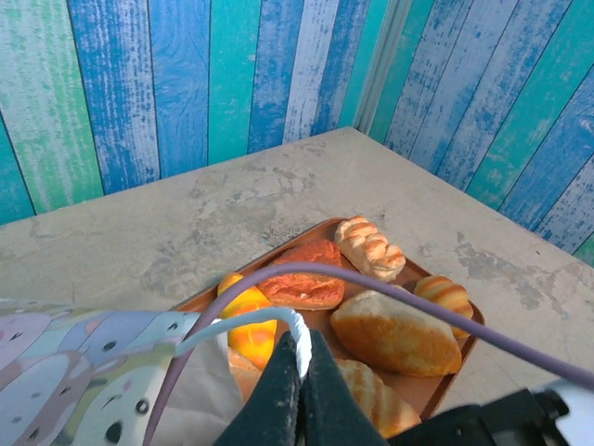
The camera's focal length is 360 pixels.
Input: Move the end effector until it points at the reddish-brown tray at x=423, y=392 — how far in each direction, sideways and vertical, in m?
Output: Move 0.136 m to the right and 0.272 m down to align with the reddish-brown tray.
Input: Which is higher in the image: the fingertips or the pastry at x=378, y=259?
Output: The pastry at x=378, y=259 is higher in the image.
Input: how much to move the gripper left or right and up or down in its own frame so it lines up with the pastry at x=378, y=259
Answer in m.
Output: The sideways and vertical offset from the gripper's axis to the pastry at x=378, y=259 is 0.106 m to the right and 0.196 m down.
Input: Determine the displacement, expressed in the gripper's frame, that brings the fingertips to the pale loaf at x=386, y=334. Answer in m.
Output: Measured from the fingertips in the tool frame, the pale loaf at x=386, y=334 lies 0.092 m to the right, 0.209 m down and 0.223 m forward.
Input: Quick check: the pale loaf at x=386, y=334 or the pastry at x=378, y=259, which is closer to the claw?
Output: The nearer one: the pale loaf.
